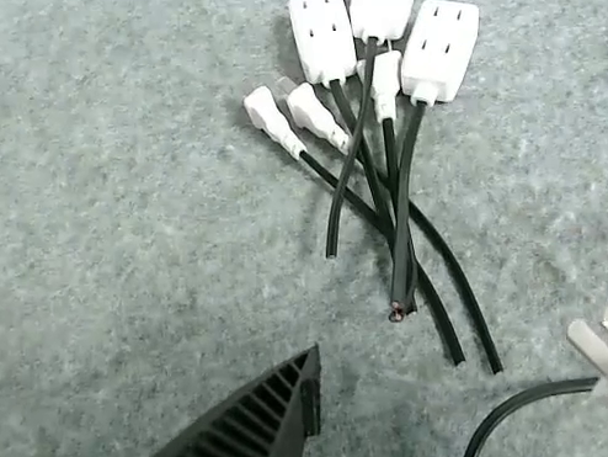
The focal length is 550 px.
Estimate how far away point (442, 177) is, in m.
0.261
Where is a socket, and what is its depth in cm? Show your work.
Location: (440, 48)
Opposite edges: (407, 42), (468, 62)
Span in the image = sqrt((468 - 407)^2 + (62 - 42)^2) = 64 px
Real span: about 3.1 cm
Distance = focal length * real span / span in the image = 550 * 3.1 / 64 = 26.6 cm
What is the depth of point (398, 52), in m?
0.274
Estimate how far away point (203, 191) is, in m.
0.275
